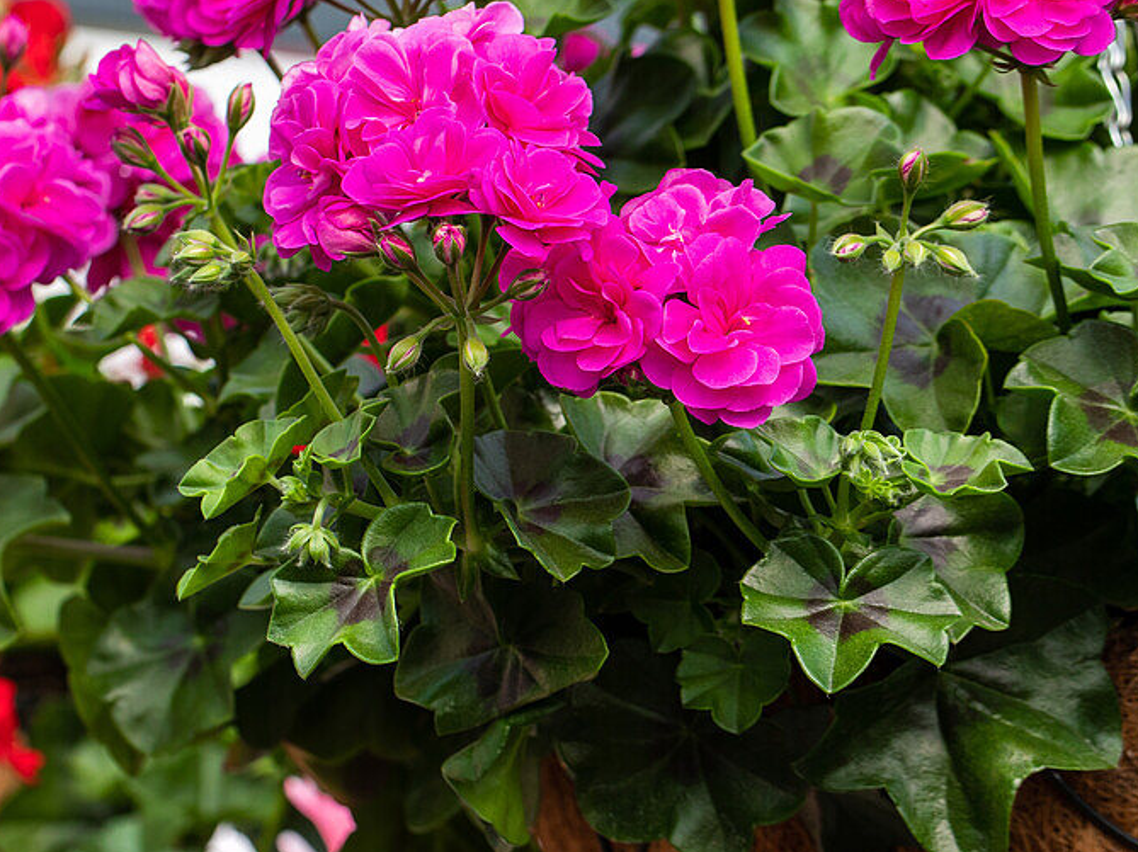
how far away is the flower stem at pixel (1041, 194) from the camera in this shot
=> About 64.8 cm.
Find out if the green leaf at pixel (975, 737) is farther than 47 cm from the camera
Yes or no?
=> Yes.
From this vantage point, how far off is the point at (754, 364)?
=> About 57.0 cm.
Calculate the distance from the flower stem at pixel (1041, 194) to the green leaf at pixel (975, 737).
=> About 14.2 cm.
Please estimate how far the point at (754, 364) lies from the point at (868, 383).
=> About 8.6 cm.
